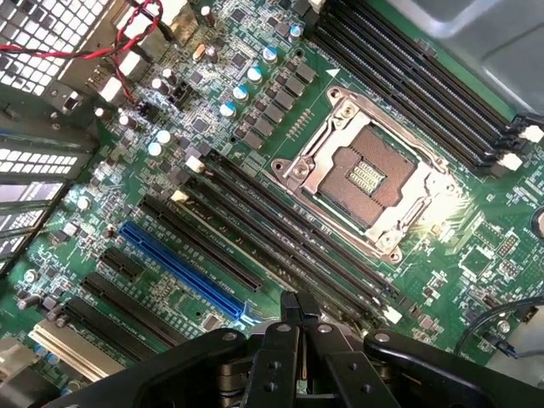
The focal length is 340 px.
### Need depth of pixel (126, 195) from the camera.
It's about 0.210 m away.

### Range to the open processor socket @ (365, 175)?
That's 0.209 m.

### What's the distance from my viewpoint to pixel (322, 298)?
0.209 m from the camera.

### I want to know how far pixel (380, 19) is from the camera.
It's about 0.200 m away.

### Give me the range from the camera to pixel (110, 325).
0.212 m, roughly.

